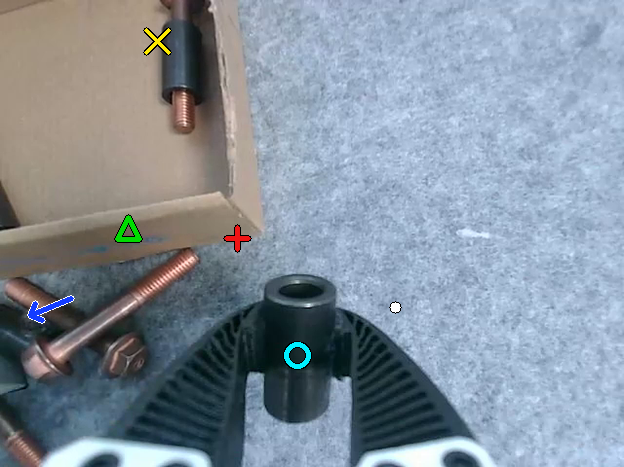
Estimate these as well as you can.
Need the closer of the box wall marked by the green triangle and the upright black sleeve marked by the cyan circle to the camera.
the upright black sleeve
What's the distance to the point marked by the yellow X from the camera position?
0.218 m
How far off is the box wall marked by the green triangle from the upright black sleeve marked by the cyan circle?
0.079 m
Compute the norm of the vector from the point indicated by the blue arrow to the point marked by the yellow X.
0.142 m
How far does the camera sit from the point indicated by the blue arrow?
0.196 m
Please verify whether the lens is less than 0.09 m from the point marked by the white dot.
no
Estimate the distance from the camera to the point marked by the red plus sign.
0.187 m
